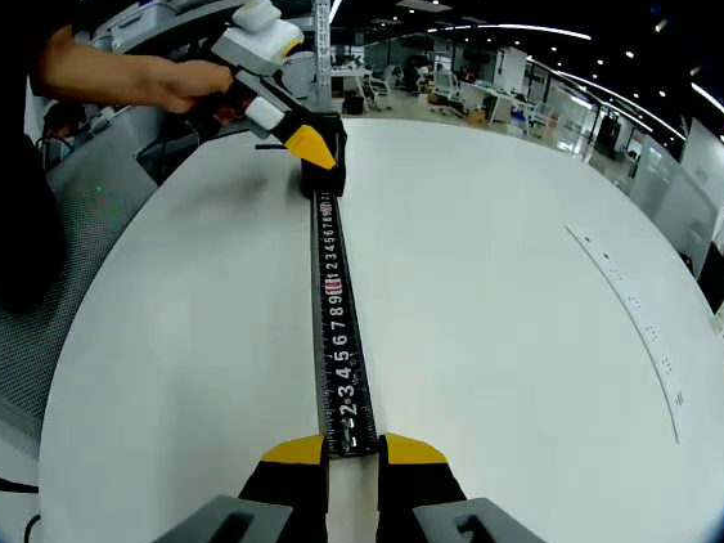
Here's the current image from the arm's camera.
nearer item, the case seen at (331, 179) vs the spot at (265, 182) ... the case seen at (331, 179)
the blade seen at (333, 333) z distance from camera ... 146 mm
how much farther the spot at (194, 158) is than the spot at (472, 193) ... 121 mm
